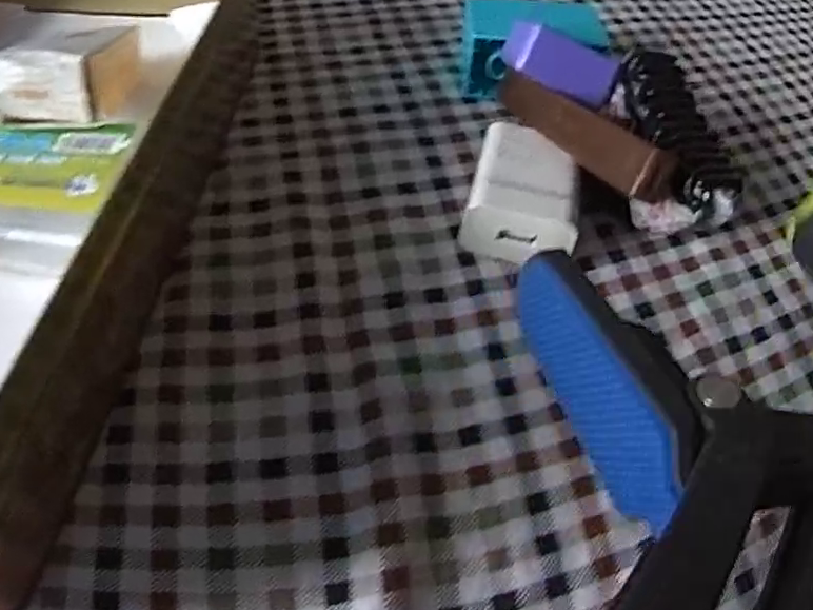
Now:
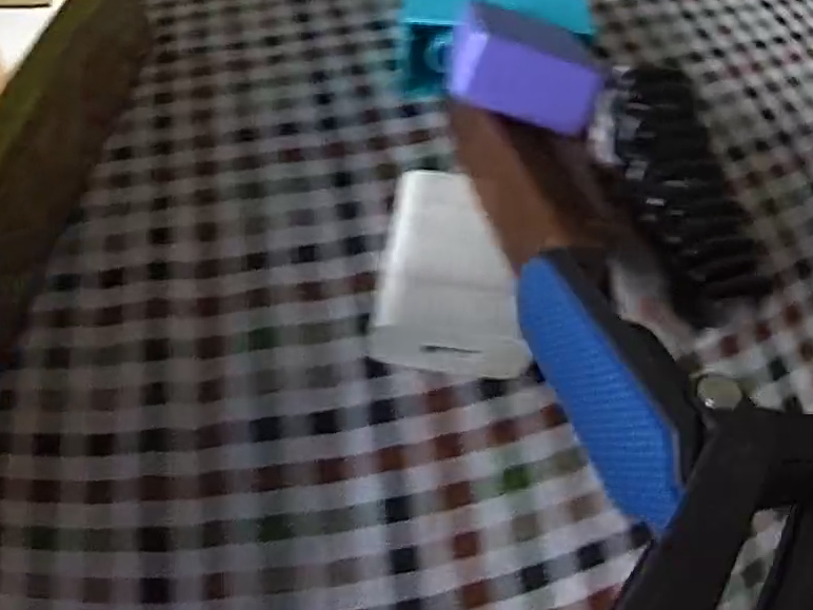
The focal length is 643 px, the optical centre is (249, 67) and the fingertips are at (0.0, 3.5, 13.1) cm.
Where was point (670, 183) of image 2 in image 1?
[670, 122]
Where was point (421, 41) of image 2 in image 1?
[481, 53]
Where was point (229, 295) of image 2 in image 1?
[352, 214]
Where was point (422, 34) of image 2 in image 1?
[482, 46]
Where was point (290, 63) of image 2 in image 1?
[374, 65]
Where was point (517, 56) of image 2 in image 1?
[560, 44]
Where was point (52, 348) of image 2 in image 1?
[213, 254]
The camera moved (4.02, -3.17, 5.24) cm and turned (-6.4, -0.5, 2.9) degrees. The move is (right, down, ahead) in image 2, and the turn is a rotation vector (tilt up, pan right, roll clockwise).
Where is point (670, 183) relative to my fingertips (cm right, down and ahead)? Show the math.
Match in image 1: (670, 122)
Lens distortion: too large to triangulate
Depth by eye ≈ 10.6 cm
Right of the camera ≈ 8.3 cm
Down from the camera ≈ 2.3 cm
Offset = (right, down, depth) - fingertips = (8.3, 2.3, 10.6) - (0.0, 3.5, 13.1) = (8.3, -1.2, -2.5) cm
Between the fingers? no
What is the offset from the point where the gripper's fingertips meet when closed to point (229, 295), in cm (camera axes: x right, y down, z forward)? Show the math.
Match in image 1: (352, 214)
Lens distortion: small
Without the rotation = (352, 214) rotated by (6.4, 0.5, -2.9) degrees = (361, 135)
Shift in y = 135 - 295 = -160 px
Pixels from centre = 135 - 67 = 68 px
Depth = (focal length · move down - pixels from centre · move ahead) / shift = (643 · (-3.17) - 68 · 5.24) / (-160) = (-2038.31 - 356.32) / (-160) = -2394.63 / (-160) = 15.0 cm
Right of the camera ≈ -0.5 cm
Down from the camera ≈ 5.6 cm
Offset = (right, down, depth) - fingertips = (-0.5, 5.6, 15.0) - (0.0, 3.5, 13.1) = (-0.5, 2.1, 1.9) cm
Between the fingers? no
